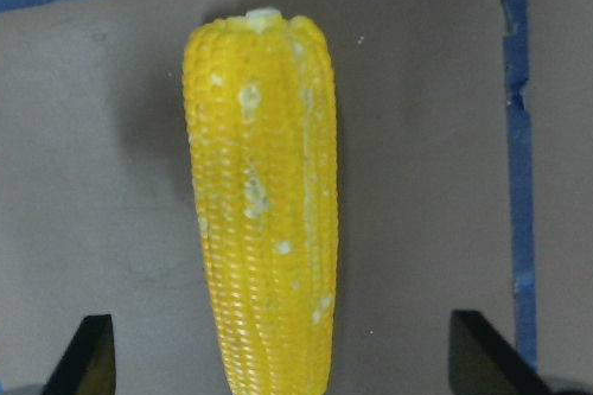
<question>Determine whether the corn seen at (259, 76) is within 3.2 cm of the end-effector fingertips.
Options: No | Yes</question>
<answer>No</answer>
